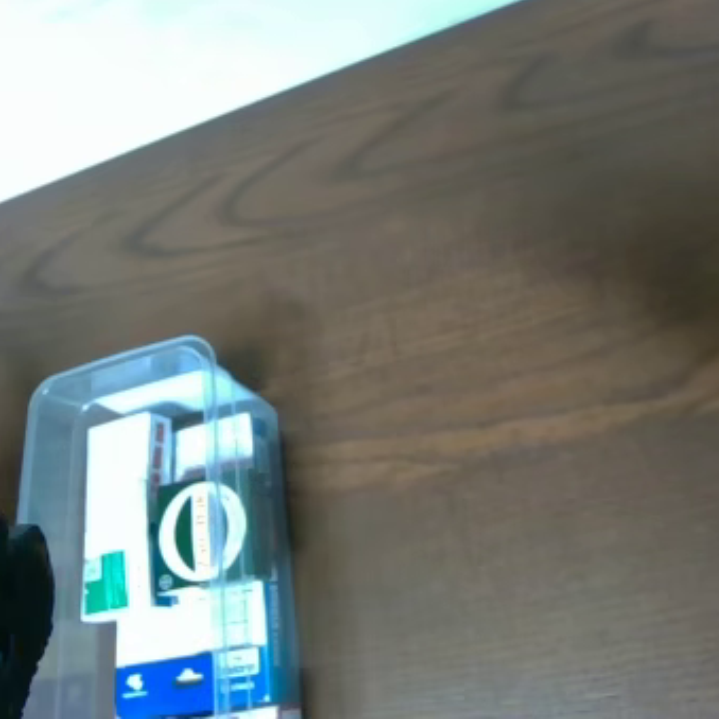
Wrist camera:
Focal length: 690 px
the container located at [215, 478] range from camera: 41 centimeters.
the container located at [215, 478] offset left or right: 11 centimeters left.
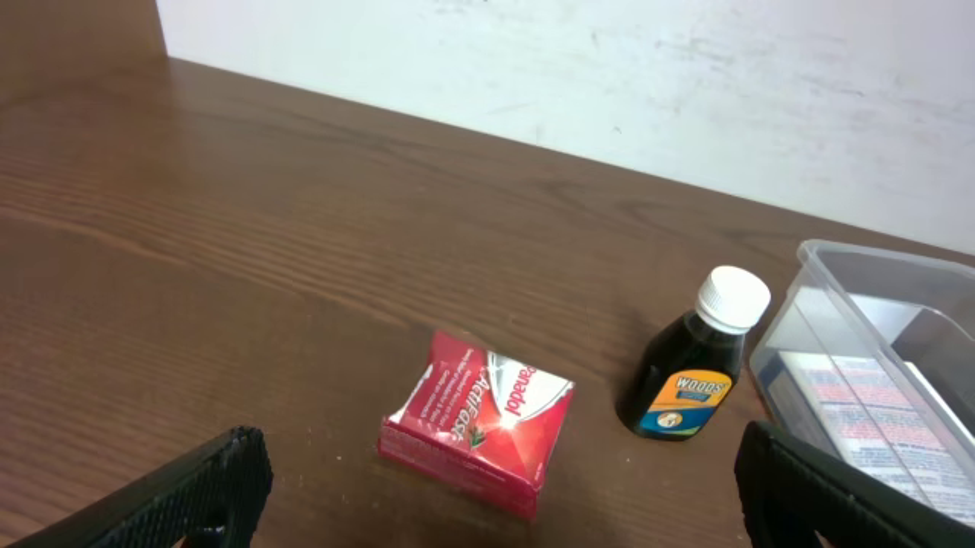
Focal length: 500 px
the small dark bottle range from camera: 26 centimeters.
the small dark bottle offset left or right: 10 centimeters right.
